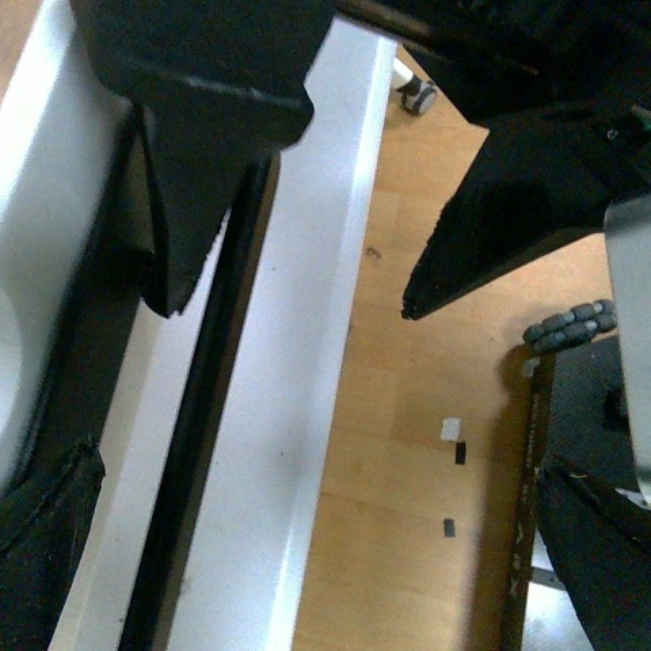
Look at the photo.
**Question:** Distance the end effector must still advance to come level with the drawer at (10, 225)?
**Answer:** 6 mm.

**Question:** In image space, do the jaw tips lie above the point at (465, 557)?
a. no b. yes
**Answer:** b. yes

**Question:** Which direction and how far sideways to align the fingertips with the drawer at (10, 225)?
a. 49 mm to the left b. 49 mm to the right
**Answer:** a. 49 mm to the left

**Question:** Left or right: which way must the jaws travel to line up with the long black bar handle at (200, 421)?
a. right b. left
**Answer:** b. left

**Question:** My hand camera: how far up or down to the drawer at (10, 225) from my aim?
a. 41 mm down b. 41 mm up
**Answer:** b. 41 mm up

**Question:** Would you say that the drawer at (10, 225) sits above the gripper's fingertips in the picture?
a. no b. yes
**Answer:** b. yes

